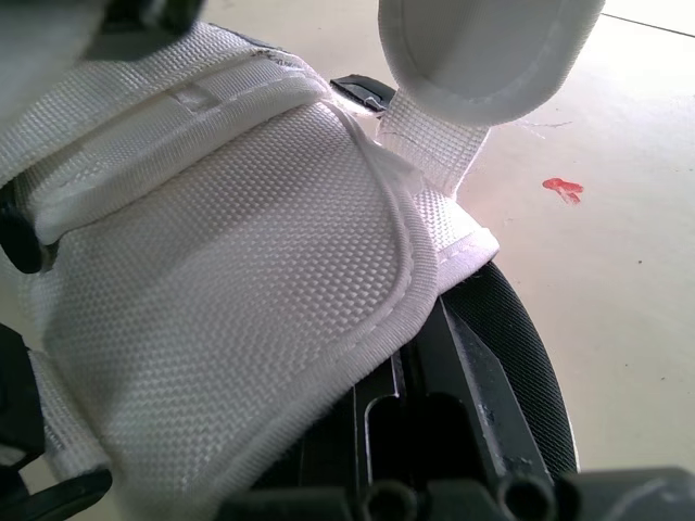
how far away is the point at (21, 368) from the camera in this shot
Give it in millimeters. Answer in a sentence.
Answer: Measured from the camera, the point at (21, 368) is 62 mm away.
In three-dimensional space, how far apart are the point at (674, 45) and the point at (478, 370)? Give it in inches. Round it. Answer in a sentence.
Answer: The straight-line distance between the point at (674, 45) and the point at (478, 370) is 9 in.
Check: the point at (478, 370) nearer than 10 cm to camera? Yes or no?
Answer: Yes.
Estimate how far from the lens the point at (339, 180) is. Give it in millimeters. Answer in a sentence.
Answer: From where the picture was taken, the point at (339, 180) is about 73 mm away.
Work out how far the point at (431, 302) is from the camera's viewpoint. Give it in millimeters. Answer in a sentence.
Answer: The z-distance from the camera to the point at (431, 302) is 64 mm.
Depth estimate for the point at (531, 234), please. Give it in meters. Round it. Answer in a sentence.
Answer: From where the picture was taken, the point at (531, 234) is about 0.14 m away.
